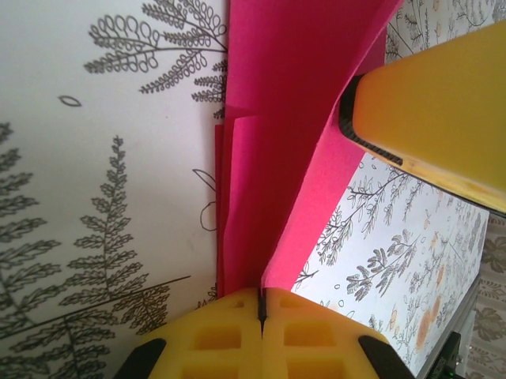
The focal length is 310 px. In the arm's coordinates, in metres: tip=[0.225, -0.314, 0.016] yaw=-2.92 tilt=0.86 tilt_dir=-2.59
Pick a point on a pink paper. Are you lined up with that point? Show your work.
Pink paper: at (296, 53)
Spot straight below the gripper: (252, 298)
Error right in the picture: about 0.003 m
Error up in the picture: about 0.070 m
Picture right, in the arm's axes = (cos(yaw), sin(yaw)) = (cos(-2.92), sin(-2.92)) = (-0.976, -0.220)
Picture up, in the arm's axes = (-sin(yaw), cos(yaw)) = (0.220, -0.976)
Move = error right * picture right + error up * picture up = 0.003 * (-0.976, -0.220) + 0.070 * (0.220, -0.976) = (0.012, -0.069) m
New position = tip + move = (0.225, -0.314) + (0.012, -0.069) = (0.237, -0.383) m
Length of the move = sqrt(0.012^2 + (-0.069)^2) = 0.070 m
Lined up (within 0.02 m)? 0.070 >= 0.02, so no
